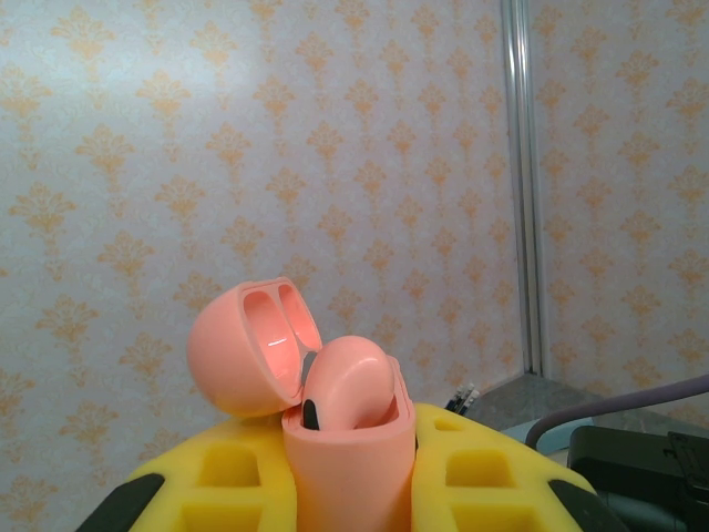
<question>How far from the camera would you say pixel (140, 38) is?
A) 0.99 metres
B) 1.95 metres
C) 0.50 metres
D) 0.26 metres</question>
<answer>C</answer>
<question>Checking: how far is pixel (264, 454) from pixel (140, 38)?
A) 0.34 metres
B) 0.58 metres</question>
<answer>B</answer>
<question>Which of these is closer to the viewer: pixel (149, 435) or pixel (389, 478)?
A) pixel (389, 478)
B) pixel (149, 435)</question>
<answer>A</answer>
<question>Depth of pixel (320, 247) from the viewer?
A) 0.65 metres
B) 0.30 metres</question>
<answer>A</answer>
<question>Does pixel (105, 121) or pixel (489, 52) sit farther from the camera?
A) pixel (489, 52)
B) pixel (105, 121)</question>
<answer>A</answer>
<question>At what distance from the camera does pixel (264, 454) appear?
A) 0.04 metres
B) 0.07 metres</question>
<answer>B</answer>
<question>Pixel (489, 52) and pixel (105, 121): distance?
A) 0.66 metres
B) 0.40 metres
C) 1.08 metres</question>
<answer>A</answer>
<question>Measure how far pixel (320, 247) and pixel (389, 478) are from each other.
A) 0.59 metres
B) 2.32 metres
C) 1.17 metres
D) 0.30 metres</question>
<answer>A</answer>
